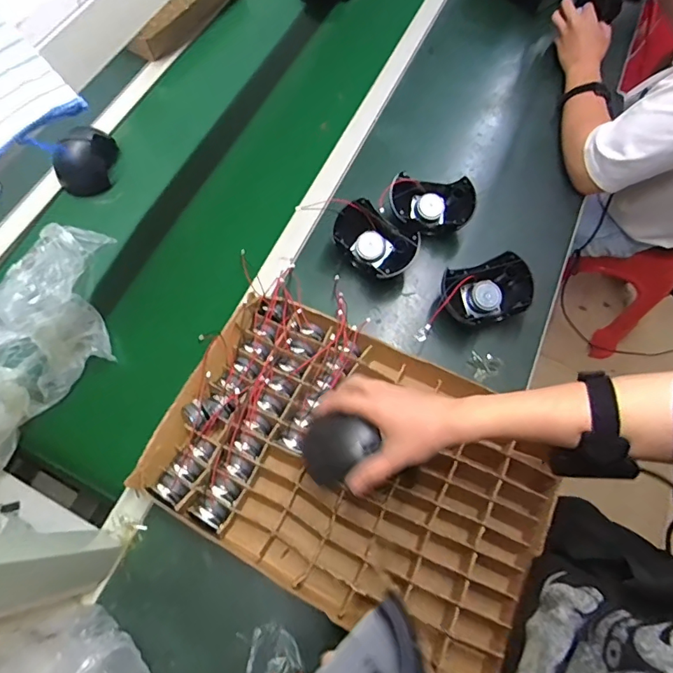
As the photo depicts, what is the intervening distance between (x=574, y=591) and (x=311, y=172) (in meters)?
0.719

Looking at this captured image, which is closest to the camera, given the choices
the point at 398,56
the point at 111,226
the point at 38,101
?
the point at 38,101

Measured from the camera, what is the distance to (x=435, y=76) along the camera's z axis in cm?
93.8

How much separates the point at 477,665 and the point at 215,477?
366mm

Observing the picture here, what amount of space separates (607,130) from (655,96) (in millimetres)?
70

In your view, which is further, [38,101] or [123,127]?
[123,127]

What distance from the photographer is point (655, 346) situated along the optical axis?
154.6 cm

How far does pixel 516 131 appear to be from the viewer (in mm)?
884

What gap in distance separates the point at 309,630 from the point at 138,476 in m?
0.275

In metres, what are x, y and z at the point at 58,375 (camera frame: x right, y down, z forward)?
(-0.401, 0.053, 0.669)

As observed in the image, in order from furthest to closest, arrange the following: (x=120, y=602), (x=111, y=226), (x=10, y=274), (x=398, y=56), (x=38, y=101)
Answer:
(x=398, y=56) → (x=111, y=226) → (x=10, y=274) → (x=120, y=602) → (x=38, y=101)

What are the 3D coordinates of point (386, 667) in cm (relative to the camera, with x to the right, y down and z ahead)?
(3.1, 21.0, 32.6)

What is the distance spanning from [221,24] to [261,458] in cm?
96.1

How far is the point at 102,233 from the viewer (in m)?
0.810

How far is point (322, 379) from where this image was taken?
64.5 centimetres

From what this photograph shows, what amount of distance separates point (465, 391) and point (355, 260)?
10.07 inches

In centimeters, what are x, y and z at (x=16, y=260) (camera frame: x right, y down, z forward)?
(-53.3, -12.8, 75.3)

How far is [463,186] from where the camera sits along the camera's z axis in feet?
2.425

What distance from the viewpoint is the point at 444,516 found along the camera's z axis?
644 mm

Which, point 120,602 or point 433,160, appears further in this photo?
point 433,160

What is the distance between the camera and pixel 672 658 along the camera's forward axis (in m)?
0.292

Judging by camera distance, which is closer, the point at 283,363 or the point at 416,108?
the point at 283,363

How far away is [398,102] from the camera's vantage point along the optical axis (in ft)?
2.930
